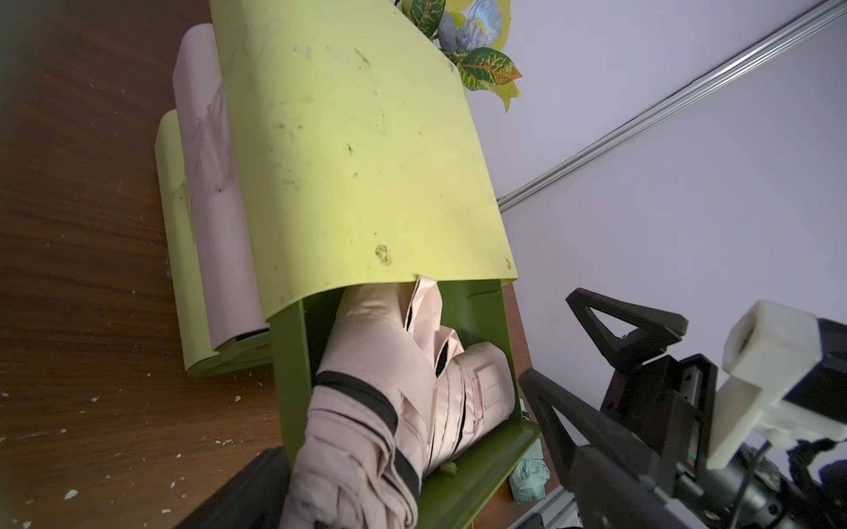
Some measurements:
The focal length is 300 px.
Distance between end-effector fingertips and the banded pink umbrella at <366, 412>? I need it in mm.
26 millimetres

